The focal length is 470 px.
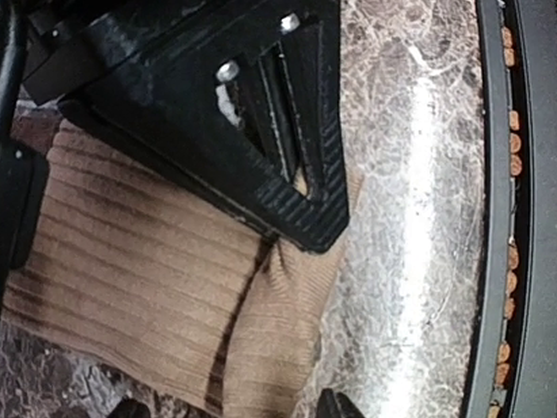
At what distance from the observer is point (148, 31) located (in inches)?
2.81

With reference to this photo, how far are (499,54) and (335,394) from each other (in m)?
0.142

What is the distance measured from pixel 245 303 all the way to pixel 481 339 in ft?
0.266

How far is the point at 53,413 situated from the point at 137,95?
0.126m

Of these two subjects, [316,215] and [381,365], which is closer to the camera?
[316,215]

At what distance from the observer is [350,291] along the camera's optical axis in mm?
148

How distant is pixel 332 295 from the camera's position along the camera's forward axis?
0.148 metres

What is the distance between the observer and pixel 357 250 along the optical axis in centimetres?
15.1

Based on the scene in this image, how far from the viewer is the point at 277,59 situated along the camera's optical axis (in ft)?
0.383

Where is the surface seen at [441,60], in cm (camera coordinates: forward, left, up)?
(16.2, -6.2, 5.4)

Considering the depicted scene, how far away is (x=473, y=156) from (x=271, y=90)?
81 millimetres

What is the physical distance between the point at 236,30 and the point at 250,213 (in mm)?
44

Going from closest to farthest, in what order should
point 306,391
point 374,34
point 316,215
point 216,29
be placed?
point 216,29 < point 316,215 < point 306,391 < point 374,34

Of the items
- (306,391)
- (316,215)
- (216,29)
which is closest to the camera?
(216,29)

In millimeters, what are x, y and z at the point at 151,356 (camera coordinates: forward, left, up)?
(137, 39, -46)

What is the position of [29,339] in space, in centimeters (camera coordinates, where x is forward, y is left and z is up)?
(14.4, 8.7, -4.8)

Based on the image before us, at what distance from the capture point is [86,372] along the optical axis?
5.63 inches

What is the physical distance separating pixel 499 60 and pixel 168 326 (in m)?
0.154

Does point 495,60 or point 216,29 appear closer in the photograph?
point 216,29

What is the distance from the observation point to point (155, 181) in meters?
0.143

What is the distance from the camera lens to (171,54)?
0.075 metres

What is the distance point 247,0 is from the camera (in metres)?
0.084

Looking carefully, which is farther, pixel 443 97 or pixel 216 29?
pixel 443 97
